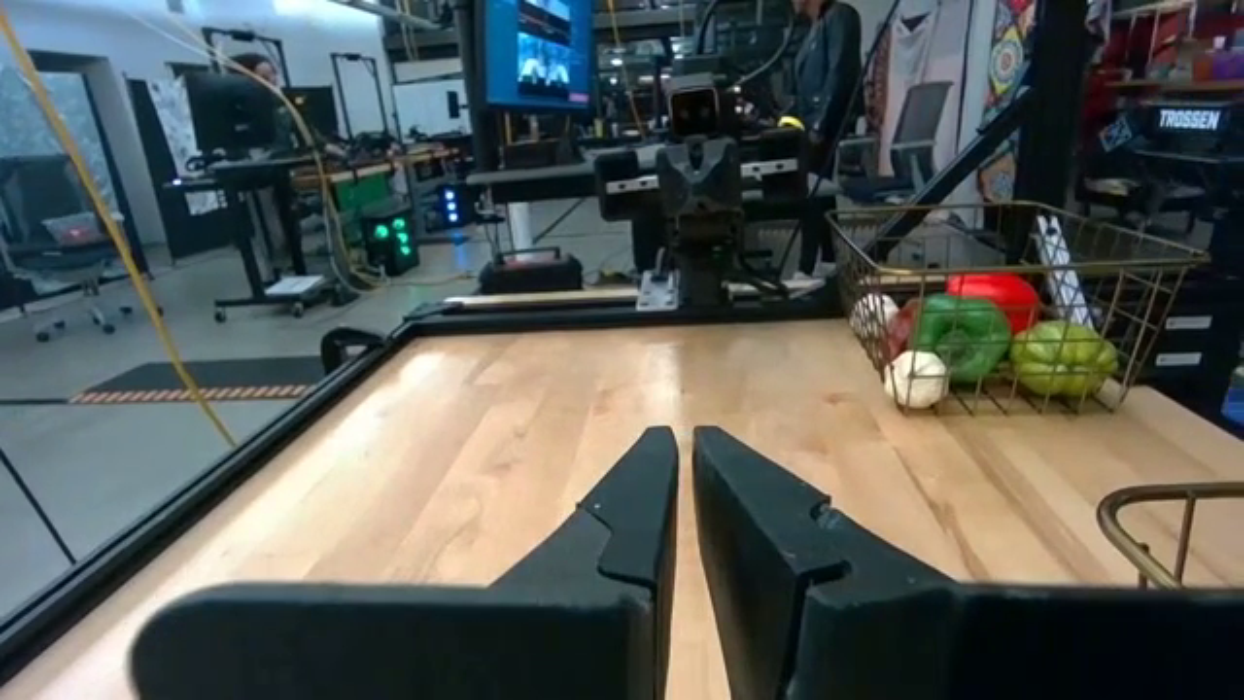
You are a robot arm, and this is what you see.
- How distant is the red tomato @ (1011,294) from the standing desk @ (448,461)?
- I'd say 20.2 in.
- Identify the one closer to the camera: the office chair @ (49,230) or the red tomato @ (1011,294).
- Pretty sure it's the red tomato.
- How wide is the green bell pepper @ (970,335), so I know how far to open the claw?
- I'd put it at 3.1 in.
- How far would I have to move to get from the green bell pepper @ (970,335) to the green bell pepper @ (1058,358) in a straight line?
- It comes to 2.5 in.
